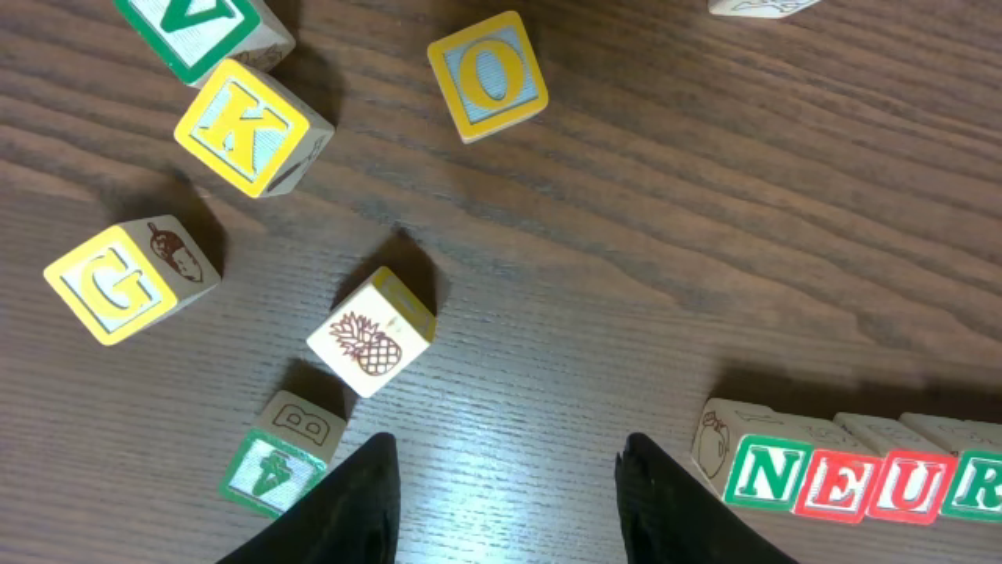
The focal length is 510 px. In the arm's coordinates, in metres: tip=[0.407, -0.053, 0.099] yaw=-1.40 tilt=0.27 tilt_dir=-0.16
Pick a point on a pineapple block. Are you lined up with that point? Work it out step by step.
Pineapple block: pixel (370, 339)
Where the gripper would land: (477, 315)
Error right in the image ≈ -0.036 m
Error up in the image ≈ 0.000 m
Image right, in the arm's axes = (cos(yaw), sin(yaw)) = (cos(-1.40), sin(-1.40)) = (0.170, -0.985)
Image up, in the arm's axes = (-sin(yaw), cos(yaw)) = (0.985, 0.170)
Move = error right × image right + error up × image up = -0.036 × (0.170, -0.985) + 0.000 × (0.985, 0.170) = (-0.006, 0.035) m
Goal = tip + move = (0.407, -0.053) + (-0.006, 0.035) = (0.401, -0.018) m
Length of the move = √((-0.006)² + 0.035²) = 0.036 m
Lined up (within 0.02 m)? 0.036 ≥ 0.02, so no
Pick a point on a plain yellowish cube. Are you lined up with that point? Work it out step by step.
Plain yellowish cube: pixel (136, 273)
Where the gripper would land: (477, 315)
Error right in the image ≈ -0.108 m
Error up in the image ≈ 0.022 m
Image right, in the arm's axes = (cos(yaw), sin(yaw)) = (cos(-1.40), sin(-1.40)) = (0.170, -0.985)
Image up, in the arm's axes = (-sin(yaw), cos(yaw)) = (0.985, 0.170)
Move = error right × image right + error up × image up = -0.108 × (0.170, -0.985) + 0.022 × (0.985, 0.170) = (0.003, 0.110) m
Goal = tip + move = (0.407, -0.053) + (0.003, 0.110) = (0.410, 0.057) m
Length of the move = √(0.003² + 0.110²) = 0.110 m
Lined up (within 0.02 m)? 0.110 ≥ 0.02, so no
